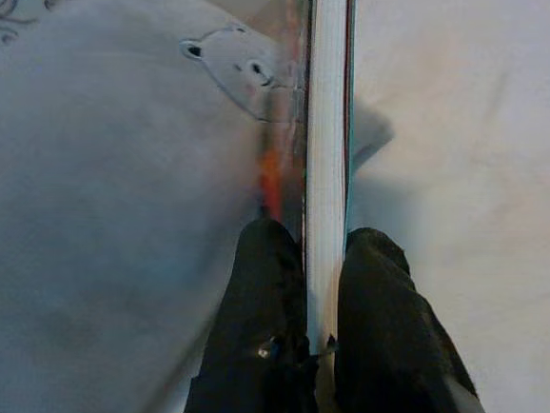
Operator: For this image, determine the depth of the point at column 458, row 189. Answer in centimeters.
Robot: 27.7 cm
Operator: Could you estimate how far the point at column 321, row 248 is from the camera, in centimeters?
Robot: 7.8 cm
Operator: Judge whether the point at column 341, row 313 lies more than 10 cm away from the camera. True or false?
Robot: False
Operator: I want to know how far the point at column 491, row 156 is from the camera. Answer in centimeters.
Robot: 28.7 cm
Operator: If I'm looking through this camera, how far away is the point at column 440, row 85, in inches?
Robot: 13.9 in
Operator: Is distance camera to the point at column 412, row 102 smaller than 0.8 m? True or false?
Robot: True
